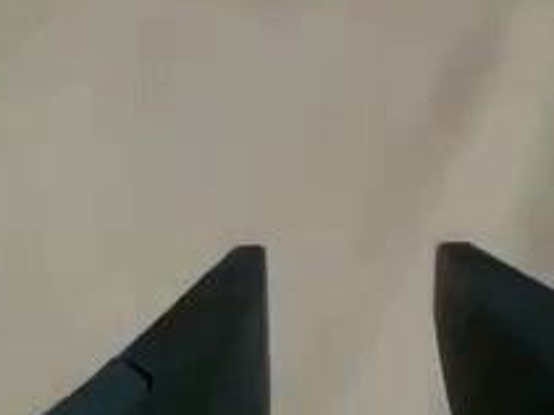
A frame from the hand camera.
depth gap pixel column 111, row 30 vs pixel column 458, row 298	21.6 cm
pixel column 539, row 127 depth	33.4 cm
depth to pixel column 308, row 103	31.7 cm
